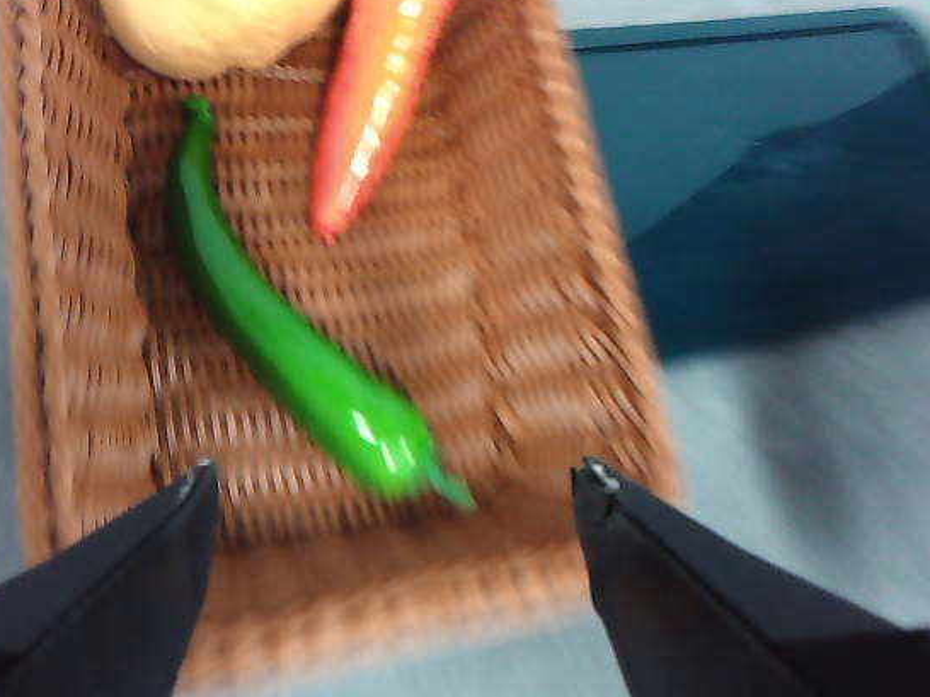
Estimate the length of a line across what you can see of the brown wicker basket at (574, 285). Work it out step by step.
True size ≈ 20.1 cm
Edges: (13, 310), (632, 276)
Size in pixels = √((632 − 13)² + (310 − 276)²) = 620 px
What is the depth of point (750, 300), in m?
0.354
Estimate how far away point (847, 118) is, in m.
0.405
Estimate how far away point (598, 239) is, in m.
0.276
